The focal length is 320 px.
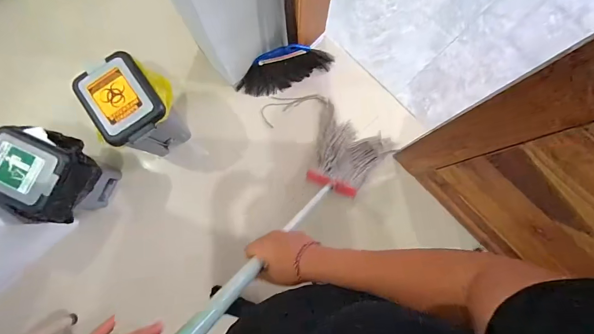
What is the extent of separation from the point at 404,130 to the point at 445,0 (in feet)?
1.79

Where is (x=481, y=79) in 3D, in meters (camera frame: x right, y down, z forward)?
(0.688, -0.327, 1.231)

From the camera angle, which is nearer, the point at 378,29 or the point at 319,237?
the point at 319,237

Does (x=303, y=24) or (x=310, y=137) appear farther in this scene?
(x=310, y=137)

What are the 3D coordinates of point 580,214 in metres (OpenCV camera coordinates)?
(0.560, 0.094, 0.662)

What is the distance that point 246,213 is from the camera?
1.24 metres

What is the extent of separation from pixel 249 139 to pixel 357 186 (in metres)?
0.45

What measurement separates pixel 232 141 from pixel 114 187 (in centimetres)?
47.7

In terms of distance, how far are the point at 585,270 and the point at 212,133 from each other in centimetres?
117.3

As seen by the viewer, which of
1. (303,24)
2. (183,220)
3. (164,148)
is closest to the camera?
(303,24)

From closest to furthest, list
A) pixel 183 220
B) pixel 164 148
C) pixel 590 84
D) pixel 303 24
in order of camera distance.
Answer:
pixel 590 84 < pixel 303 24 < pixel 164 148 < pixel 183 220

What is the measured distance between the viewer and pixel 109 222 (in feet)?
3.92

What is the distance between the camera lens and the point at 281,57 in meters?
1.20

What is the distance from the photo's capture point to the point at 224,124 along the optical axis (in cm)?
126.3

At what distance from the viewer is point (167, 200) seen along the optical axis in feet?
4.13

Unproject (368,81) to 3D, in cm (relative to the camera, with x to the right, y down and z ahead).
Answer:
(27.0, -33.0, 124.5)

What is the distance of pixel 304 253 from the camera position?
1.434ft

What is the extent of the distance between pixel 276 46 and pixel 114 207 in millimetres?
862

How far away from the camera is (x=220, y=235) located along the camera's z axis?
4.002 feet

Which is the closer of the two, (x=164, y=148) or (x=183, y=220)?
(x=164, y=148)

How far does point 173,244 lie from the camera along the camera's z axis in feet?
4.18

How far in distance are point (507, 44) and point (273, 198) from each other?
1.03 meters

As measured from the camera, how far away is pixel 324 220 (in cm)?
117.2
